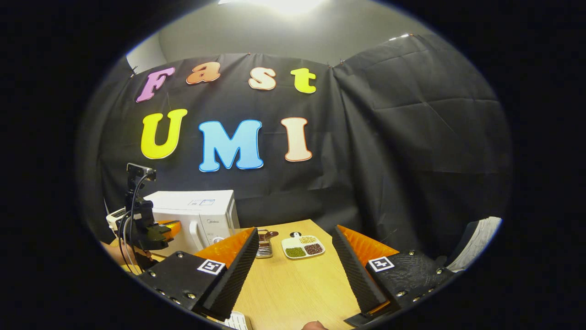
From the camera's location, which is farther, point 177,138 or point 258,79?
point 258,79

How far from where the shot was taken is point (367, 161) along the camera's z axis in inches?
31.70

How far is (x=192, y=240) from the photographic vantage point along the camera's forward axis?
31.5cm

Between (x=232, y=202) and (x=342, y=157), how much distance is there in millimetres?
704

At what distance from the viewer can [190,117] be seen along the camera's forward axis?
0.620 m

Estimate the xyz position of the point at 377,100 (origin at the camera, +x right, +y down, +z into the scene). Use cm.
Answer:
(51.0, -47.6, 71.1)

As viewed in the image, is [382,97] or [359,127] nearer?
[382,97]

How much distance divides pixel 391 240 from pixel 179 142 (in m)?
1.381

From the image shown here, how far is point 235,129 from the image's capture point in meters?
0.723

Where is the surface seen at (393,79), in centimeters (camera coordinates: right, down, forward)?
(60.1, -61.3, 58.1)

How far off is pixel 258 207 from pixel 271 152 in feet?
1.144

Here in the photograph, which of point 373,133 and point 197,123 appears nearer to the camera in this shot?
point 197,123

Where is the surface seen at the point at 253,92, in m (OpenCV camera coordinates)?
(-0.250, -0.521, 0.762)

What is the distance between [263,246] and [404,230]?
2.570ft

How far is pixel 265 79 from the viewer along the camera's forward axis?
0.789 m

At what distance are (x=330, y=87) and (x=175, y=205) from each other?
1.224 meters

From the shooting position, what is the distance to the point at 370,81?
2.355 feet

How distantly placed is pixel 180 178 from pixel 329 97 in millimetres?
1125

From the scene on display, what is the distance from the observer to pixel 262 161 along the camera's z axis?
0.773m

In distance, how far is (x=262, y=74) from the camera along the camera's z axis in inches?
30.82

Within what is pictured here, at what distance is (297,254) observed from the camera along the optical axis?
1.450 feet
